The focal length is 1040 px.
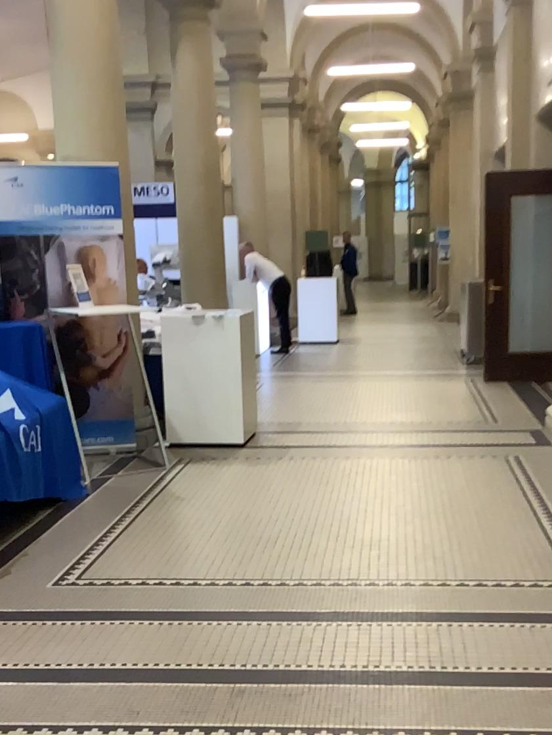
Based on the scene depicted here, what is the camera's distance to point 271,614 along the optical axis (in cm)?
412

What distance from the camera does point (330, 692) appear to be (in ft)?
11.1

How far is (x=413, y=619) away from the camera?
3.99m

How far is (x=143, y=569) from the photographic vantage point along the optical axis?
466 centimetres

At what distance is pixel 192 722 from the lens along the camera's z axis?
319 cm

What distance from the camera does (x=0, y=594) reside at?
14.4ft

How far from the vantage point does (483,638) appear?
12.3 ft
